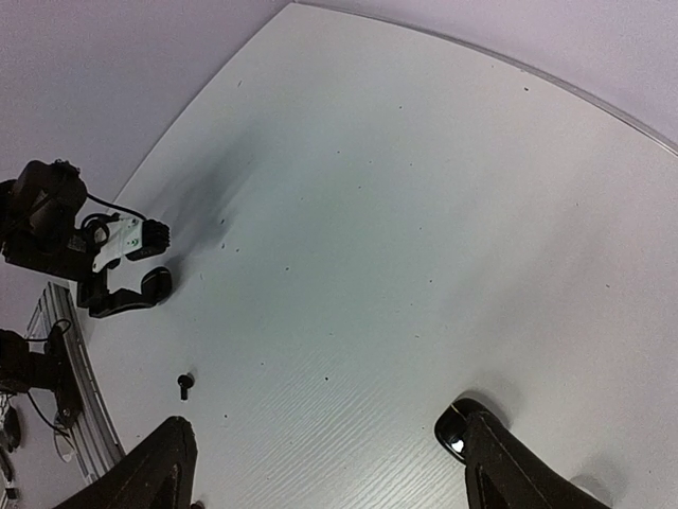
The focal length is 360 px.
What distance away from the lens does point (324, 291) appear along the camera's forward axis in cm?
35.6

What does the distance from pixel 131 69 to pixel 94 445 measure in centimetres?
60.3

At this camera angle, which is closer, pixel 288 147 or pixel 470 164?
pixel 470 164

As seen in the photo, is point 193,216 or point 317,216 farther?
point 193,216

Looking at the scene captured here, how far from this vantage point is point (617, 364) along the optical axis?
22.2 centimetres

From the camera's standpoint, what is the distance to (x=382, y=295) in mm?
329

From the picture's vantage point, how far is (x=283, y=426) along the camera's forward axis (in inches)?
12.87

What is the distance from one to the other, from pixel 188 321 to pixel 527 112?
454 mm

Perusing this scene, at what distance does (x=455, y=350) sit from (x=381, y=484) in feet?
0.437

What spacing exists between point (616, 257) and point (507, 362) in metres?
0.132

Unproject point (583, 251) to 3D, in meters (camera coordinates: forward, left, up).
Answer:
(0.262, -0.216, 0.003)

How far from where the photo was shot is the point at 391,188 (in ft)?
1.185

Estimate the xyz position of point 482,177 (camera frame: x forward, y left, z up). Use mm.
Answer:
(323, -144, 74)

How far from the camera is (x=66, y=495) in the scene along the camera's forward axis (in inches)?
17.00

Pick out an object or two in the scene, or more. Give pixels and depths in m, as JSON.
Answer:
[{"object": "black case", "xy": [453, 427], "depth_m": 0.249}]

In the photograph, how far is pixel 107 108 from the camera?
0.500m

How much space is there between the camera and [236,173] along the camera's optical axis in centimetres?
46.7

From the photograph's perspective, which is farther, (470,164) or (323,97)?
(323,97)
